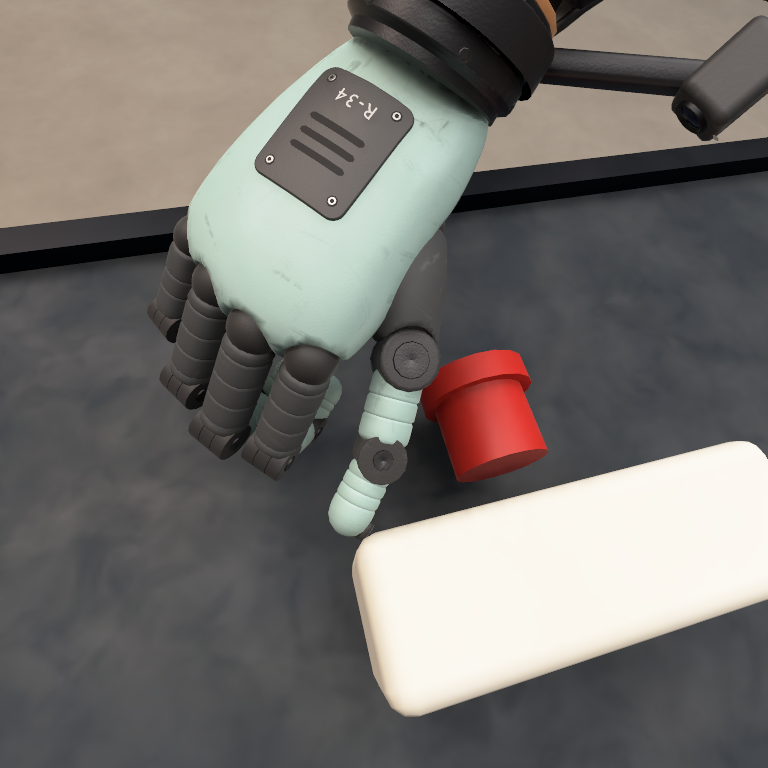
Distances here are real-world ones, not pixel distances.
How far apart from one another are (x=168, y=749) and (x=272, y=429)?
0.144m

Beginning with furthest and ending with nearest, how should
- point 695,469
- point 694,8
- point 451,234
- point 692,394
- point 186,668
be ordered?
point 694,8 > point 451,234 > point 692,394 > point 186,668 > point 695,469

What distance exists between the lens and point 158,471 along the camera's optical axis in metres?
0.239

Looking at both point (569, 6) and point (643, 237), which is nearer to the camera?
point (569, 6)

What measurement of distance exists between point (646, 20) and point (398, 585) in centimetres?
281.0

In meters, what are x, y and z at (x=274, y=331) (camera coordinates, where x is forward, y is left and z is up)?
(0.142, 0.032, 0.016)

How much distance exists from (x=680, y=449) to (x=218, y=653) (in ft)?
0.848

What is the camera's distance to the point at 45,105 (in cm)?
155.7

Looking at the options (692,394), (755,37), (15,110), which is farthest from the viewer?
(15,110)

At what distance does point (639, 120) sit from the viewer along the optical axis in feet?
5.877

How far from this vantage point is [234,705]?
0.658ft

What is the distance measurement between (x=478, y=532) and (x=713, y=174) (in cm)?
37.6

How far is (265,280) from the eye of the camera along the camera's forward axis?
0.140m

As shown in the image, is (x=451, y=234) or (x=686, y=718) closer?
(x=686, y=718)

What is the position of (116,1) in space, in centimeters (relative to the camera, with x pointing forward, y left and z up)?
(183.1, 102.0, 145.9)

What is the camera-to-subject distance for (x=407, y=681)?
128 millimetres

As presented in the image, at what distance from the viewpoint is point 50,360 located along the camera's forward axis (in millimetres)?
260

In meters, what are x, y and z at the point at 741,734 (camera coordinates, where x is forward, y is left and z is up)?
(0.212, -0.158, -0.155)

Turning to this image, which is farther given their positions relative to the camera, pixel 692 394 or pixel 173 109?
pixel 173 109

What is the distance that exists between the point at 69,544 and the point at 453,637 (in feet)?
0.613

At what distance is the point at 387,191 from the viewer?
13.9 centimetres

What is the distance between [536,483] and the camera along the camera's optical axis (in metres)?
0.253

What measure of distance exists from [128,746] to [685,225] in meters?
0.440
